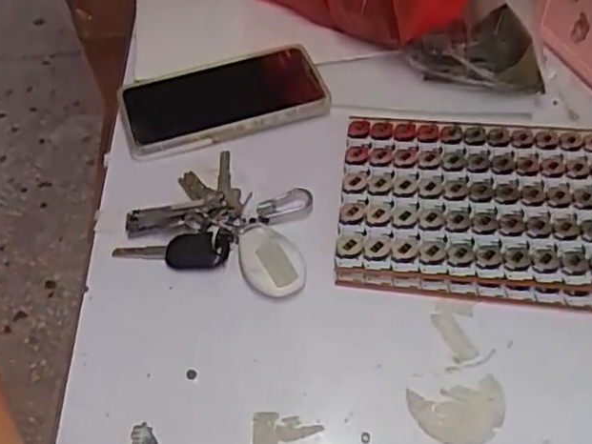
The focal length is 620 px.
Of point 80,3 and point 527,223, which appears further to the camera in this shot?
point 80,3

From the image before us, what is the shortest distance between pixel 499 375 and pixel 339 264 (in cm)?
11.9

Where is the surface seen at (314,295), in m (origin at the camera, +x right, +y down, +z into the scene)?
(0.012, 0.048, 0.397)

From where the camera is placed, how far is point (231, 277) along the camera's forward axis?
40.5 centimetres

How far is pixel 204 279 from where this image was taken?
0.41 m

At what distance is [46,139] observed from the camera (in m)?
1.74

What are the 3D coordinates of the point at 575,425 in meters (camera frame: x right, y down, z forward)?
(0.152, 0.111, 0.332)

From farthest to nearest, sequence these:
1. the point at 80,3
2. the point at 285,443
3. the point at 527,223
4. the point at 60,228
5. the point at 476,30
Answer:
the point at 60,228 → the point at 80,3 → the point at 476,30 → the point at 527,223 → the point at 285,443

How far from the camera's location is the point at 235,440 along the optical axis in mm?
337

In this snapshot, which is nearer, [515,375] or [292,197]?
[515,375]

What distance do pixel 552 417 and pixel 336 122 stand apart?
0.904 ft

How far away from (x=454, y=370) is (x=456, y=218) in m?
0.11

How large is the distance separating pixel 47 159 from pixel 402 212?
4.922 ft

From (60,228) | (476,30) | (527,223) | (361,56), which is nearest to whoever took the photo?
(527,223)

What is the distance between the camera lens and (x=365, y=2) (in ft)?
1.70

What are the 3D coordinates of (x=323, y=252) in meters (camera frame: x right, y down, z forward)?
(0.018, 0.021, 0.411)

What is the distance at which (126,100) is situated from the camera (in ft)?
1.72

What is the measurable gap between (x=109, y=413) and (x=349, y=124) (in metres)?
0.28

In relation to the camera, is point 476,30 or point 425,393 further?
point 476,30

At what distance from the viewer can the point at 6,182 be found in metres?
1.61

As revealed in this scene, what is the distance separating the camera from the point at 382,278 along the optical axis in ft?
1.30

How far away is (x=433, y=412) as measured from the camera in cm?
34.1

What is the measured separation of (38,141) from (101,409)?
1.56 metres
